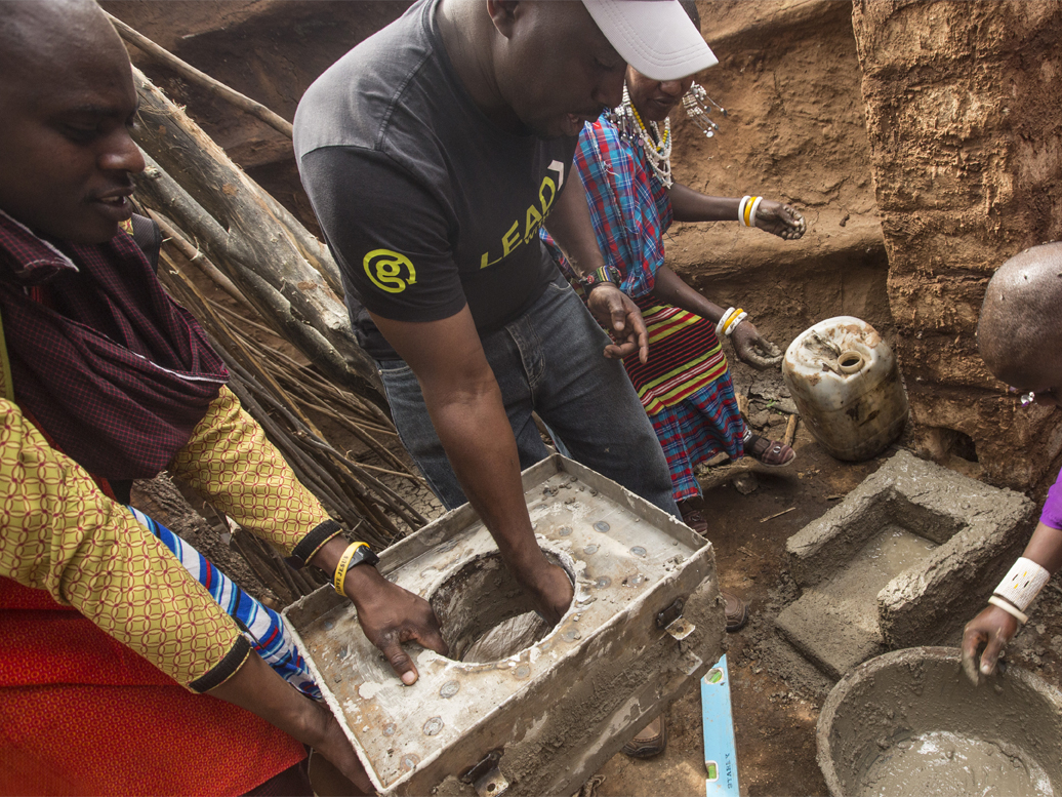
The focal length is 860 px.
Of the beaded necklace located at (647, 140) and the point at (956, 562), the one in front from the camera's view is the point at (956, 562).
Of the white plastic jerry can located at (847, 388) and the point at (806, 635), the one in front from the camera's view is the point at (806, 635).
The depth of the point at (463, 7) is 111.5 cm.
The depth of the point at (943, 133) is 160.6 cm.
